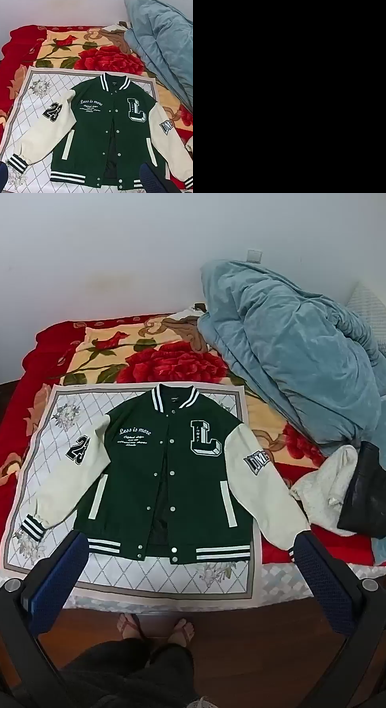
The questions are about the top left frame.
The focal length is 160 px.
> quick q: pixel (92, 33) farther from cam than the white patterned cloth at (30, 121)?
Yes
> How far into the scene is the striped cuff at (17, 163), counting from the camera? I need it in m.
Roughly 0.628 m
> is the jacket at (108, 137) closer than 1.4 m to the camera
Yes
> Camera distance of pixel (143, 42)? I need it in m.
Roughly 1.082 m
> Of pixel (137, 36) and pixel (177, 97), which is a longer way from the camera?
Pixel (137, 36)
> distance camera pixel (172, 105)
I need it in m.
Roughly 0.935 m
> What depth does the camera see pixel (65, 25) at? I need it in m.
Roughly 1.413 m
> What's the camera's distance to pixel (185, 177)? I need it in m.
Roughly 0.636 m
